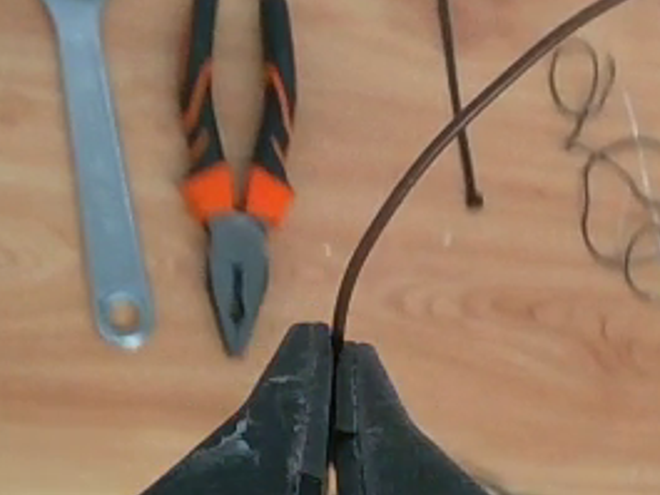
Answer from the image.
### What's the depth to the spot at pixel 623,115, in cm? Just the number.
56.3

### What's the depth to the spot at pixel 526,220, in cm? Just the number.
52.4

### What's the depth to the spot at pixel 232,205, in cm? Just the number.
46.8

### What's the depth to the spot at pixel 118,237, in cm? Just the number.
45.9

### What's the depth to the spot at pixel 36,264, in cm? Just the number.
45.3

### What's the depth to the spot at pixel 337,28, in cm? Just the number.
53.7

